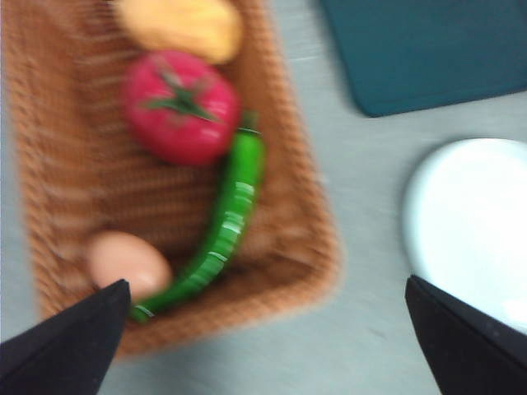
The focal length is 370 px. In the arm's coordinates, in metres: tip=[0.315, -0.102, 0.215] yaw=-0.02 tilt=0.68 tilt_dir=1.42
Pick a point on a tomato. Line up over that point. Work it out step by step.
Tomato: pixel (182, 107)
Going straight down, the gripper lands at: (251, 304)
Offset right in the image ≈ -0.051 m
Offset up in the image ≈ 0.132 m
Image right, in the arm's axes = (cos(yaw), sin(yaw)) = (cos(-0.02), sin(-0.02)) = (1.000, -0.020)
Image up, in the arm's axes = (-sin(yaw), cos(yaw)) = (0.020, 1.000)
Move = offset right · image right + offset up · image up = -0.051 · (1.000, -0.020) + 0.132 · (0.020, 1.000) = (-0.048, 0.133) m
New position = tip + move = (0.315, -0.102) + (-0.048, 0.133) = (0.267, 0.031) m
Distance to move = √((-0.048)² + 0.133²) = 0.141 m
Lined up to begin with (within 0.02 m)? 0.141 ≥ 0.02, so no
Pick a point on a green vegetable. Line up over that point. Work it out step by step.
Green vegetable: pixel (236, 199)
Going straight down, the gripper lands at: (251, 304)
Offset right in the image ≈ -0.011 m
Offset up in the image ≈ 0.079 m
Image right, in the arm's axes = (cos(yaw), sin(yaw)) = (cos(-0.02), sin(-0.02)) = (1.000, -0.020)
Image up, in the arm's axes = (-sin(yaw), cos(yaw)) = (0.020, 1.000)
Move = offset right · image right + offset up · image up = -0.011 · (1.000, -0.020) + 0.079 · (0.020, 1.000) = (-0.009, 0.079) m
New position = tip + move = (0.315, -0.102) + (-0.009, 0.079) = (0.306, -0.023) m
Distance to move = √((-0.009)² + 0.079²) = 0.080 m
Lined up to begin with (within 0.02 m)? 0.080 ≥ 0.02, so no
